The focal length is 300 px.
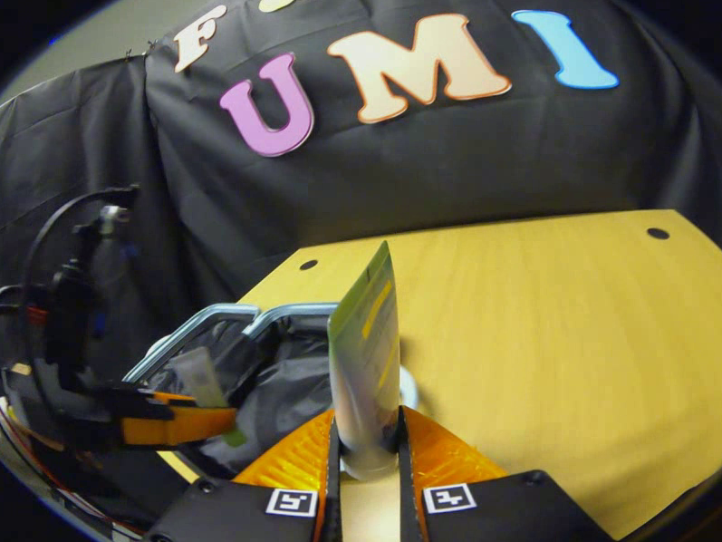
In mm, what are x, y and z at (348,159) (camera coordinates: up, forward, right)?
(318, 682, -33)

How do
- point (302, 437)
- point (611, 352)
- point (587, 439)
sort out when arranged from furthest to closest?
point (611, 352) > point (587, 439) > point (302, 437)

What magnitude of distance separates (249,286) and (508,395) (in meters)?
0.99

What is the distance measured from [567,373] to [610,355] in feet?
0.22

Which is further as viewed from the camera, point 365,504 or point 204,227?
point 204,227

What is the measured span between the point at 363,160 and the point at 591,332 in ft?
2.06

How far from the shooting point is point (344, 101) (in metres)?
0.60

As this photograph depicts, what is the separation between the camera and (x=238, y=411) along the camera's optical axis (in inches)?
12.88

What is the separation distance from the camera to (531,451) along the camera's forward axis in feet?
0.59

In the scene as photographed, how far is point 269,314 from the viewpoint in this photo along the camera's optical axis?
17.91 inches

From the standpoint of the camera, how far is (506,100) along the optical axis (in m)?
0.47

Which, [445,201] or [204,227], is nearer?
[445,201]

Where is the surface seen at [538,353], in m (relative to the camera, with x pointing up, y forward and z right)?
(-0.109, 0.286, 0.212)

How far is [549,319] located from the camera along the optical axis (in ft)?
1.07

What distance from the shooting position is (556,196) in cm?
54.0

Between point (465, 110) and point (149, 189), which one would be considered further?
point (149, 189)

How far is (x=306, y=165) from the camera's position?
2.379 ft

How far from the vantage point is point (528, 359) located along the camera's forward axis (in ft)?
0.93

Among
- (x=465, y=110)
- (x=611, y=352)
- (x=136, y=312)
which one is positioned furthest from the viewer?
(x=136, y=312)

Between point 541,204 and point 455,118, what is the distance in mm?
297

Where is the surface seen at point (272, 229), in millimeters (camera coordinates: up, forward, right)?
(149, 878, -280)

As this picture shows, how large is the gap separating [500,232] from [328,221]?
45.7 cm

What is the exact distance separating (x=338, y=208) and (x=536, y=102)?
593mm
